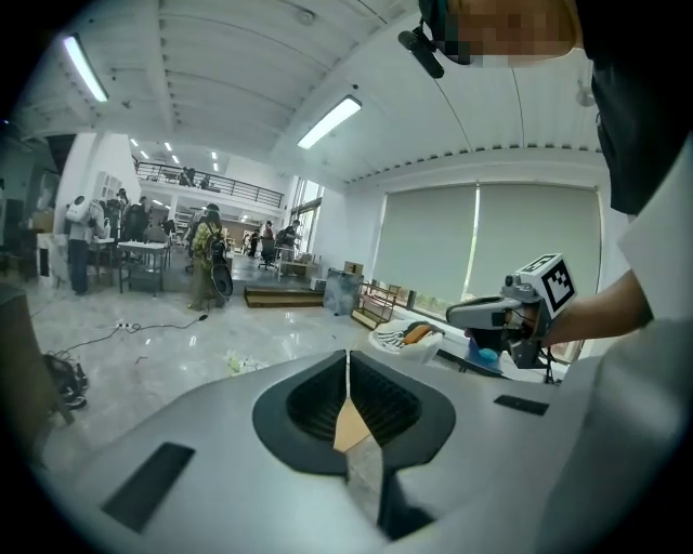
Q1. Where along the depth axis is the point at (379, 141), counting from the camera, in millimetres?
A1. 2075

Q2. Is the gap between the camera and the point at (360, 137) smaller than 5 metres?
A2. yep

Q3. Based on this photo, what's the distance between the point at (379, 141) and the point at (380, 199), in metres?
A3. 1.218

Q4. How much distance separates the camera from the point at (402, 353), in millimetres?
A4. 1543

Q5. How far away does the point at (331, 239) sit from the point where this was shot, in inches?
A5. 168.9

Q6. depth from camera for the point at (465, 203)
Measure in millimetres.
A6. 2080

